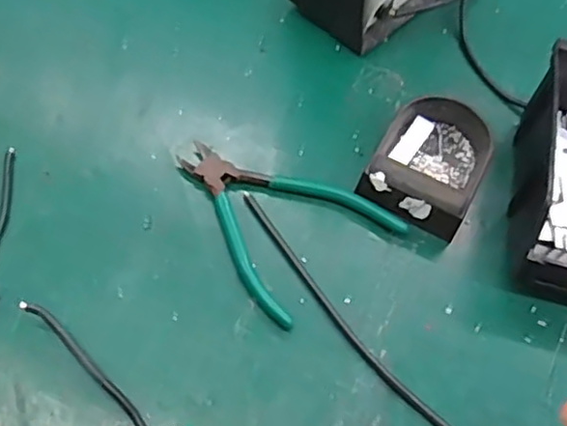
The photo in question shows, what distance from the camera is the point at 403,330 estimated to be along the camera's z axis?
0.419 meters

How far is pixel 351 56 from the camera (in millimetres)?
538

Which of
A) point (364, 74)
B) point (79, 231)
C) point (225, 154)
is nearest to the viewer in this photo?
point (79, 231)

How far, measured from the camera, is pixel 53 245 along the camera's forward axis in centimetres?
42.3

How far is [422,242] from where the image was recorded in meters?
0.455

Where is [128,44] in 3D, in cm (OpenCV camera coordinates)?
(-12.6, -13.7, 52.7)

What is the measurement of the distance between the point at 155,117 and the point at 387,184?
0.183m

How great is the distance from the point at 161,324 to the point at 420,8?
1.153 ft

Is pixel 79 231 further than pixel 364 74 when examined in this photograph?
No

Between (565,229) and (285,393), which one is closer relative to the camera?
(285,393)

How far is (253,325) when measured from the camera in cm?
40.8

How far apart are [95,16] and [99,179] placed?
0.167m

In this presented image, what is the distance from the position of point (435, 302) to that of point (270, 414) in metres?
0.134

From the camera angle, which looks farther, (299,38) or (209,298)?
(299,38)

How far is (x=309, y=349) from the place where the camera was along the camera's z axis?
403mm

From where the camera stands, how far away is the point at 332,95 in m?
0.515

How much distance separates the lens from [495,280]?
17.67 inches

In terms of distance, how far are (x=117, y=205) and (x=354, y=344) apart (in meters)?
0.186

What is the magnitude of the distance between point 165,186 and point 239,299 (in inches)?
3.96

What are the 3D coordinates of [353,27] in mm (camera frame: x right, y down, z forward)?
(56, -149, 521)

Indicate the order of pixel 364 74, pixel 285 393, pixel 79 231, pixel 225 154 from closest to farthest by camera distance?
pixel 285 393
pixel 79 231
pixel 225 154
pixel 364 74

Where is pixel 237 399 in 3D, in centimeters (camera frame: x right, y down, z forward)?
(-2.8, 11.1, 38.4)

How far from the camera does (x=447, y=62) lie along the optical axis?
1.788 ft
